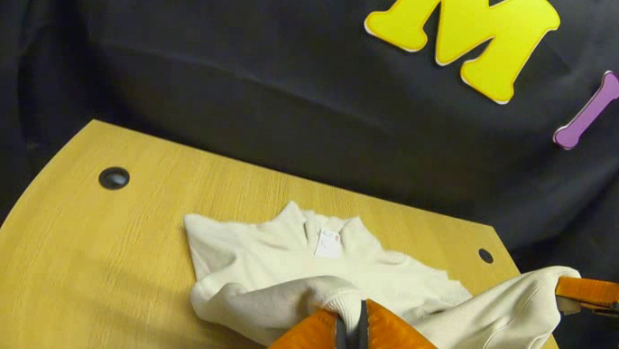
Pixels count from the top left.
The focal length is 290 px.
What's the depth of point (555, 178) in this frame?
Approximately 0.61 meters
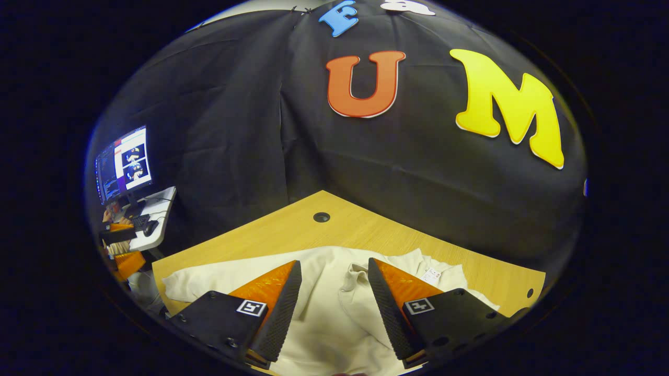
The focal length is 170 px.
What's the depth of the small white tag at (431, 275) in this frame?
Approximately 0.30 meters
